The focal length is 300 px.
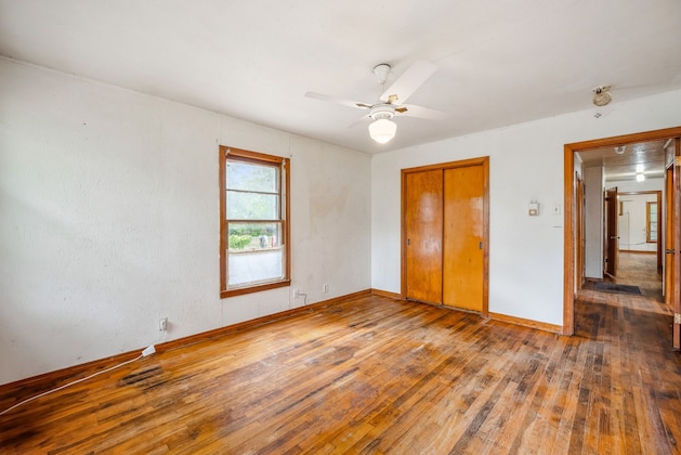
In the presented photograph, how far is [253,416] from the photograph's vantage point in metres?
2.02

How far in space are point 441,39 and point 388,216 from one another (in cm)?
347

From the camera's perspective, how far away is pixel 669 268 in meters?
4.52

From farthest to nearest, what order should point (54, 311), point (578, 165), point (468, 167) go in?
point (578, 165)
point (468, 167)
point (54, 311)

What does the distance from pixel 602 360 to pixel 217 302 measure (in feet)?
13.2

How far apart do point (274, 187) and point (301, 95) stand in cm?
151

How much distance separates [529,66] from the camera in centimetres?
242

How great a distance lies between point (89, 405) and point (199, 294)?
1328 mm

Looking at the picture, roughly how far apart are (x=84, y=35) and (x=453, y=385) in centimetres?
374

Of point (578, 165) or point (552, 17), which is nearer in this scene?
point (552, 17)

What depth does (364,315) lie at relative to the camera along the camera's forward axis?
4.22 metres

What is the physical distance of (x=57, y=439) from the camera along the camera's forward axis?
1821 mm

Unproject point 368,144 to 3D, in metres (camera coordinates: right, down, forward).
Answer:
(0.46, -1.35, 4.82)

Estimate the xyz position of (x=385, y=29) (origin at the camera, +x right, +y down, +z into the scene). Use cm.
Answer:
(30, -129, 194)

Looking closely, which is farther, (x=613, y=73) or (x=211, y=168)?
(x=211, y=168)

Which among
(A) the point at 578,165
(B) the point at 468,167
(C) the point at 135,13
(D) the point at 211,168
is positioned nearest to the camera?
(C) the point at 135,13

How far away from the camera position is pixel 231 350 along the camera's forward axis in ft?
10.1

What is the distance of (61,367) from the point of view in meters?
2.52

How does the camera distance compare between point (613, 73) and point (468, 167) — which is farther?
point (468, 167)

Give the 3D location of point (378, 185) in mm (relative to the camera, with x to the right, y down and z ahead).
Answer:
(696, -768, 5453)

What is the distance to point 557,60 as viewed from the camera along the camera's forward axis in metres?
2.33

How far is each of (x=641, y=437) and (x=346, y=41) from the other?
3161mm

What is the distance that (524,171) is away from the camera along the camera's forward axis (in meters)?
3.83
